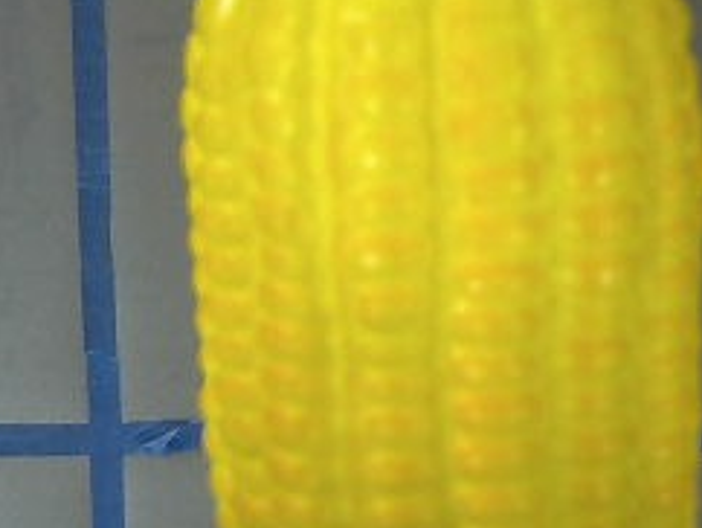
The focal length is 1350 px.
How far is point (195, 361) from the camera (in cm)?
40.1
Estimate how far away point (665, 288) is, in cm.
12.4
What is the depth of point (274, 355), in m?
0.127
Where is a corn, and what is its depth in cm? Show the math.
Position in the image: (448, 158)
Endpoints: (201, 362), (700, 362)
Span in pixels = 700 - 201 = 499 px
Real span ≈ 4.8 cm
Depth = focal length × real span / span in pixels = 1350 × 4.8 / 499 = 13.0 cm
